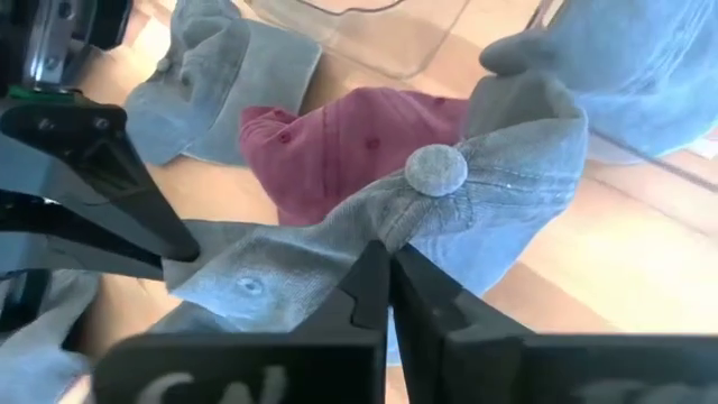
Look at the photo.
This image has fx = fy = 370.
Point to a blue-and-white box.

The camera can't see the blue-and-white box from here.

Checking: how far is the top button at (435, 168) from my camera right now? Answer in a sentence.

The top button at (435, 168) is at a depth of 4.4 inches.

